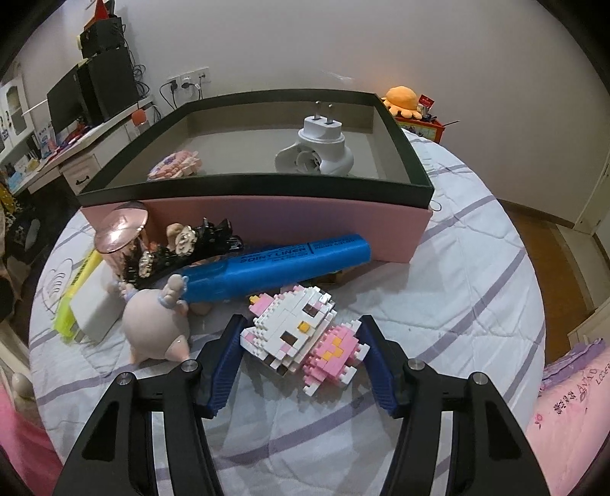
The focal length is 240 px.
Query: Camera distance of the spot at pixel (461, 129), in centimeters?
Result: Around 93.0cm.
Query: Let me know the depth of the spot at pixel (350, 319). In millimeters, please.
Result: Roughly 127mm.
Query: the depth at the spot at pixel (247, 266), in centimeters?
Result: That's 11.5cm.
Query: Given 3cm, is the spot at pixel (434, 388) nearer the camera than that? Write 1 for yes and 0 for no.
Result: 0
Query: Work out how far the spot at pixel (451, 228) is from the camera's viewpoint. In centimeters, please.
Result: 16.6cm.
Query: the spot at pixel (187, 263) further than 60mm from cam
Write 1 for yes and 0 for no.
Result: 1
